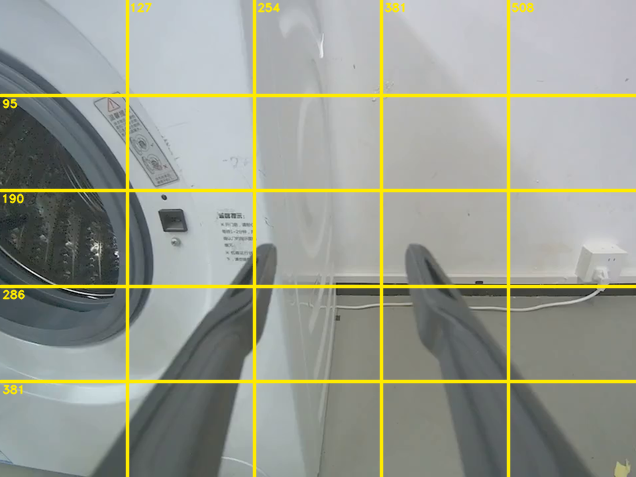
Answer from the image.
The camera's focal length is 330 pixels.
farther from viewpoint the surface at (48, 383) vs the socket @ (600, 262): The socket @ (600, 262)
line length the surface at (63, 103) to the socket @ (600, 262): 1.071 m
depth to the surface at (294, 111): 0.343 m
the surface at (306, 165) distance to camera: 0.423 m
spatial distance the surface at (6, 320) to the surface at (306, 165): 0.422 m
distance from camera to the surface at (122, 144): 0.275 m
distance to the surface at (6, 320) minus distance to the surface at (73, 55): 0.159 m
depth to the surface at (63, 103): 0.268 m
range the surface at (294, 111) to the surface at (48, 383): 0.483 m
